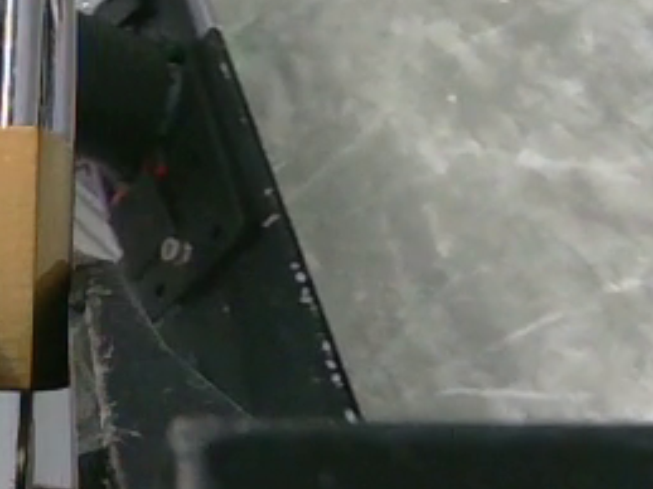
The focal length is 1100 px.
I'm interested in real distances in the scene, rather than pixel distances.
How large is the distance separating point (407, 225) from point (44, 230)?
265 mm

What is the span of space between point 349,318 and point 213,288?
0.258 ft

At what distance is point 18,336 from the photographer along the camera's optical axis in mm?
123

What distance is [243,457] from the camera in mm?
35

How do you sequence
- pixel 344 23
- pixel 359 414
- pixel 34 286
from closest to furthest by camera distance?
pixel 34 286
pixel 359 414
pixel 344 23

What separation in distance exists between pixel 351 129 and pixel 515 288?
9.9 cm

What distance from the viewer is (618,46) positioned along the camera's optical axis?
341mm

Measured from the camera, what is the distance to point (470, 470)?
3.6 cm

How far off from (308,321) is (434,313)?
2.23 inches

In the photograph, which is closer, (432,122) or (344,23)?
(432,122)

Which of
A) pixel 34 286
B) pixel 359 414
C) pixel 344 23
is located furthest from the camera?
pixel 344 23

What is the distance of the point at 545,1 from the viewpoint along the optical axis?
364 mm

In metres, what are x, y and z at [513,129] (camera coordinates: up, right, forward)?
(0.036, 0.056, 0.362)

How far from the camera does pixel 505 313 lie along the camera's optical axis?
347mm

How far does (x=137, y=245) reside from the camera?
1.588 feet

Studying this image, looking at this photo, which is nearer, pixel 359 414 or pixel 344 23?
pixel 359 414

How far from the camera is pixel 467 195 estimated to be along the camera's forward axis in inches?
14.54

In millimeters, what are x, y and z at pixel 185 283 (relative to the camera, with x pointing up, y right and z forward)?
(-16, -59, 452)

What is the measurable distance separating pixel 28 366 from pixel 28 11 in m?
0.05

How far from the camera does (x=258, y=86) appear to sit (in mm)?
465

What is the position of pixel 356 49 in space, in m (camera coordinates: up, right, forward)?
(0.074, 0.010, 0.425)

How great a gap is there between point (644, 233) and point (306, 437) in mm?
297
